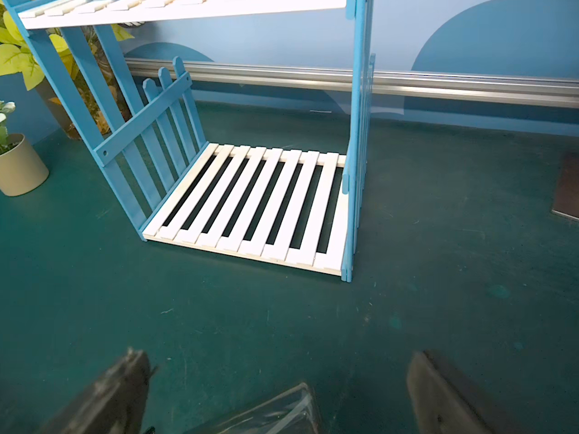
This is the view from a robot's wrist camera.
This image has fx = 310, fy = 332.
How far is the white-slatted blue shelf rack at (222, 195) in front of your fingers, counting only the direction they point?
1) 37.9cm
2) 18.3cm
1) 37.9cm
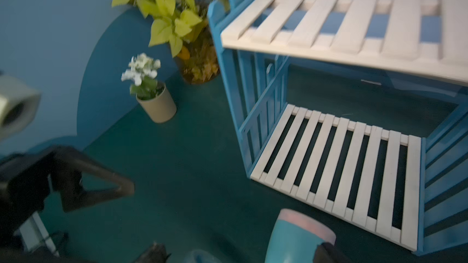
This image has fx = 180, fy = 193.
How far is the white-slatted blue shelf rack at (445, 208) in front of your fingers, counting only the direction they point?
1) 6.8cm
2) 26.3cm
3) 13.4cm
3) 13.4cm
